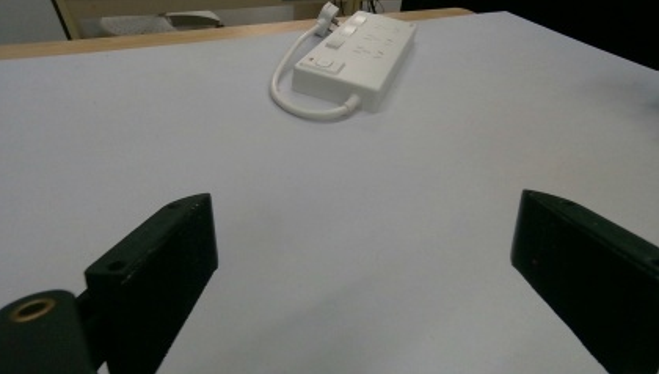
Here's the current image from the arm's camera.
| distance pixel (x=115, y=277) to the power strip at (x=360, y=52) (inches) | 13.7 |
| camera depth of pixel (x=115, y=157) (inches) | 9.3 |
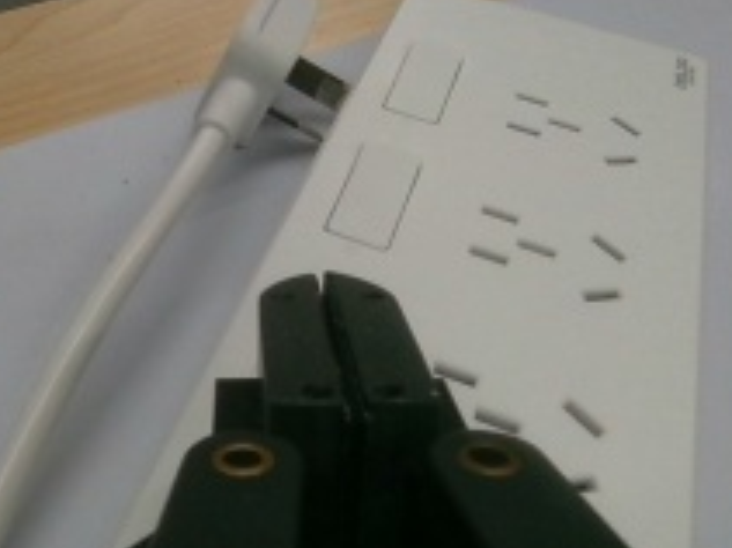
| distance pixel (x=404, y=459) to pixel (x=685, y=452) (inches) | 3.2 |
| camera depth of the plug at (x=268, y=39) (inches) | 7.2 |
